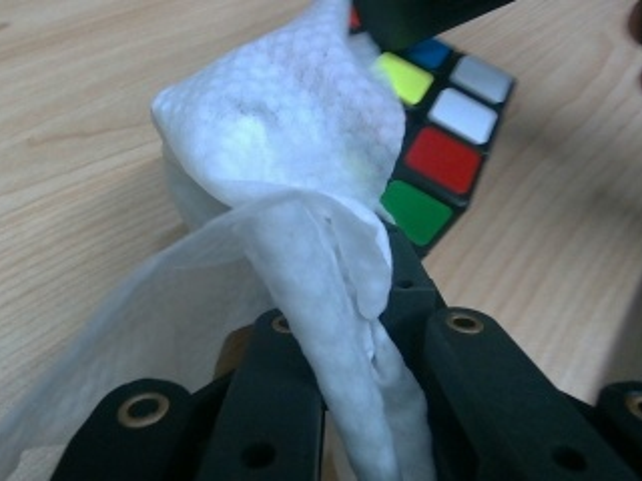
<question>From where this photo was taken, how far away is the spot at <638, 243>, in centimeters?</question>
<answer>About 18.4 centimeters</answer>
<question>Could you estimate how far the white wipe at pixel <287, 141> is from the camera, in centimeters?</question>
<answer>About 7.5 centimeters</answer>
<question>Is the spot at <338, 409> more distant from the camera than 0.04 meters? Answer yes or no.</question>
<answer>Yes</answer>
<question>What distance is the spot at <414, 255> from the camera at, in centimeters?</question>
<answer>About 8.9 centimeters</answer>
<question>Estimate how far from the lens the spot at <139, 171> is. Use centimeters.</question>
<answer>About 14.1 centimeters</answer>
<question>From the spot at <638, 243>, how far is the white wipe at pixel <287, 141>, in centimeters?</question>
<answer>About 17.8 centimeters</answer>
